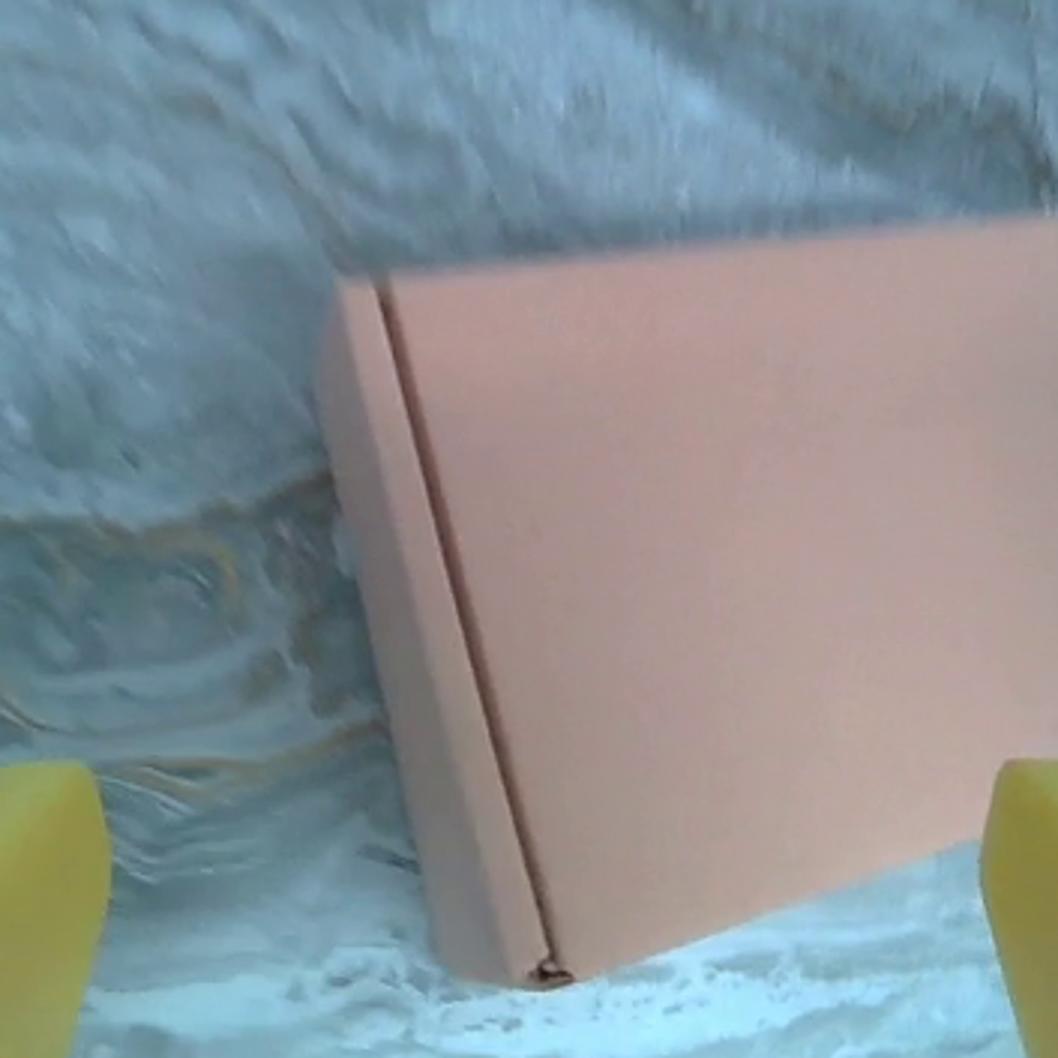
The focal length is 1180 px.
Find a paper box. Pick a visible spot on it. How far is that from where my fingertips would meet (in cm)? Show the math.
Where the fingertips would meet: pixel (543, 827), depth ~ 9.3 cm
Paper box: pixel (813, 567), depth ~ 18.3 cm
Forward = object depth - fingertip depth = 18.3 - 9.3 = 9.0 cm
Right of the fingertips ~ 4.3 cm
Down from the fingertips ~ -0.7 cm
Distance = sqrt(forward**2 + right**2 + down**2) = sqrt(9.0**2 + 4.3**2 + (-0.7)**2) = 10.0 cm
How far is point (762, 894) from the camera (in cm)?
16.1
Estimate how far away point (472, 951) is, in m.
0.16
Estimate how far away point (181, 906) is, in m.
0.17
